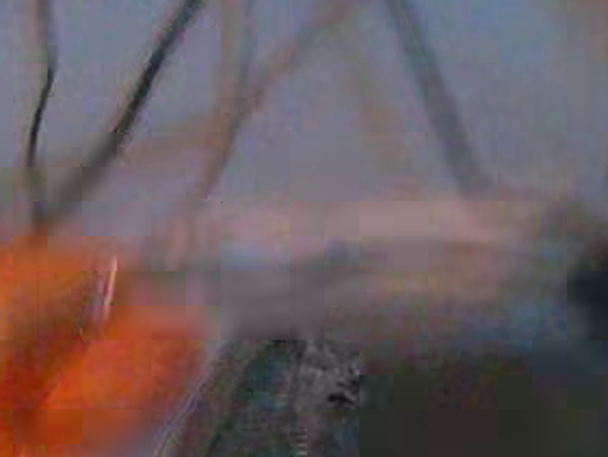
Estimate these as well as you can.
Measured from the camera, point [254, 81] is 52 cm away.
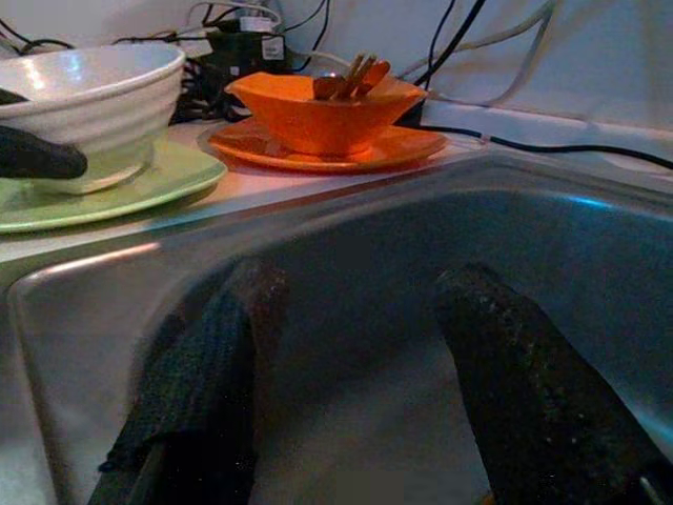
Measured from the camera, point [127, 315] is 17 cm away.
